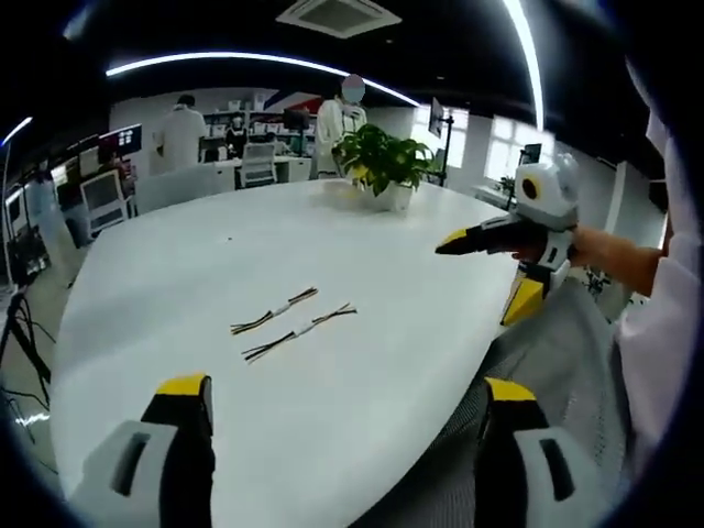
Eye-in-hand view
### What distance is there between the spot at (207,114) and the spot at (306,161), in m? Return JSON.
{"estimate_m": 2.725}

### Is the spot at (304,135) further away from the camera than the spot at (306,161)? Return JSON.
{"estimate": true}

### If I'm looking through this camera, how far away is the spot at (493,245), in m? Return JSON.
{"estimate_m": 0.233}

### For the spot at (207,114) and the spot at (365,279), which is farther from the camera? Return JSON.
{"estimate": "spot at (207,114)"}

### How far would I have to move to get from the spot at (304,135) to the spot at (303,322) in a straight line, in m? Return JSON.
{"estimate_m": 4.828}

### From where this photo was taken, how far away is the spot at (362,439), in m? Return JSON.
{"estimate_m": 0.193}

